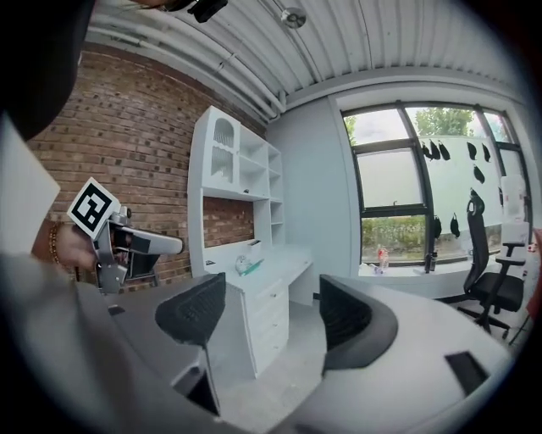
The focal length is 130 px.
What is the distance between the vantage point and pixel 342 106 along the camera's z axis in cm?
138.1

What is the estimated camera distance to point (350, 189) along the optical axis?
49.87 inches

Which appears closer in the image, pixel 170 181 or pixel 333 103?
pixel 170 181

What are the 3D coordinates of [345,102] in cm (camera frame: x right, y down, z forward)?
(105.0, -155.0, 130.5)

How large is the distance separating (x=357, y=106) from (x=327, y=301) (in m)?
2.392

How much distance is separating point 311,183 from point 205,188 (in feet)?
3.878

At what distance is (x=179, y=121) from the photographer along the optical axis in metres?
0.829

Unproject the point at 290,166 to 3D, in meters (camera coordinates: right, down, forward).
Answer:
(0.266, -0.627, 1.639)

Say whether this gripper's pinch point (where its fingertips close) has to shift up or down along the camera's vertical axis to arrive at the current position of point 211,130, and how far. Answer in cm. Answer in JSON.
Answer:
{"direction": "up", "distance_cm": 63.8}

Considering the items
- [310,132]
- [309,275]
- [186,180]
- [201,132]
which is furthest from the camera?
[310,132]

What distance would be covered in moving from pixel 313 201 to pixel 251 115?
1.548m

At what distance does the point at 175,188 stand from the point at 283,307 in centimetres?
116.6

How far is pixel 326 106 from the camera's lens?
1.374 m

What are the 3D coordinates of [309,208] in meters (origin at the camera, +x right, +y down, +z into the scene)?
(0.462, -0.066, 1.494)

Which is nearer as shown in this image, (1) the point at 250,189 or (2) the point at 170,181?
(2) the point at 170,181

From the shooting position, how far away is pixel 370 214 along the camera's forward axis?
1.337 m

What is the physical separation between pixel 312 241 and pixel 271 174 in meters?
0.930

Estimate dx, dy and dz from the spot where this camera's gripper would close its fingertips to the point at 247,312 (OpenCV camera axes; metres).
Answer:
(-0.100, 0.402, 0.394)

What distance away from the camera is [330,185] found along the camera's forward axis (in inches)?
54.18

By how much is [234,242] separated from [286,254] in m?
0.572

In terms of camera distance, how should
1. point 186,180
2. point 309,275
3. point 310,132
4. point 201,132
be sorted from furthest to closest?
point 310,132
point 309,275
point 186,180
point 201,132

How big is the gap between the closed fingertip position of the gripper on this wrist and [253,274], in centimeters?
63.2

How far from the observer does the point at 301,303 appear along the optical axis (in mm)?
1344

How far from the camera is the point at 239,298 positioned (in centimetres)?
51.0

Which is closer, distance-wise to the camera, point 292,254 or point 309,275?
point 292,254

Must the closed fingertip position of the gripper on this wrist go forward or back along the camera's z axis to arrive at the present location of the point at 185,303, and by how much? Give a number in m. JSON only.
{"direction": "back", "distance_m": 0.059}

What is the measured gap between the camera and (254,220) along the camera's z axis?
4.658 feet
